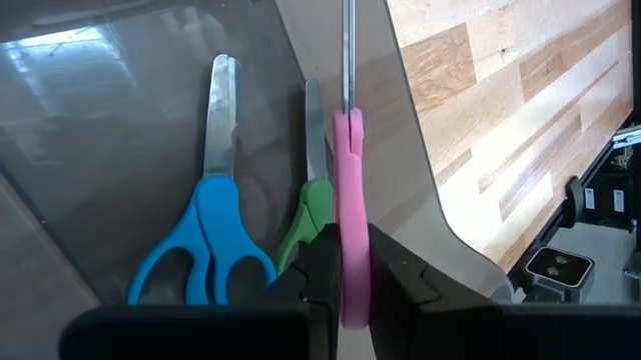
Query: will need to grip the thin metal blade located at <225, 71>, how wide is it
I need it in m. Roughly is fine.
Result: 0.01
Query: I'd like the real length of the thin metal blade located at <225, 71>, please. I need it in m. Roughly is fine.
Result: 0.05
